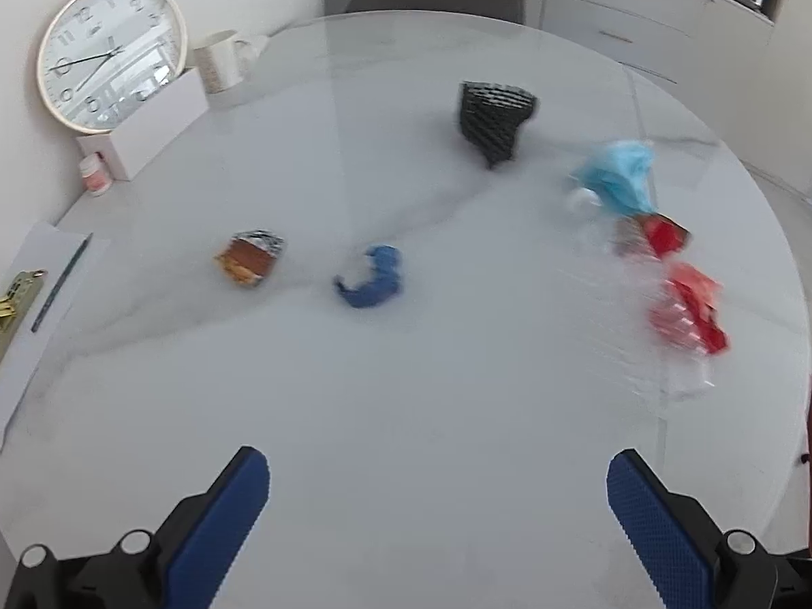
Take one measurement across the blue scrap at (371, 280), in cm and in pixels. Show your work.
True span: about 5.9 cm
Edge pixels: (346, 302), (400, 256)
Span in the image = sqrt((400 - 346)^2 + (302 - 256)^2) = 71 px
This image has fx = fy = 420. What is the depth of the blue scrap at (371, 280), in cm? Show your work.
Distance from the camera = focal length * true span / span in the image = 420 * 5.9 / 71 = 34.9 cm
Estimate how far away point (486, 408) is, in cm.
30.7
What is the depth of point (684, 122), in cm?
58.1
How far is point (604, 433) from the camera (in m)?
0.299
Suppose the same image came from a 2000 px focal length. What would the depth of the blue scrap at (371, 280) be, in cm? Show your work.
Distance from the camera = focal length * true span / span in the image = 2000 * 5.9 / 71 = 166.2 cm
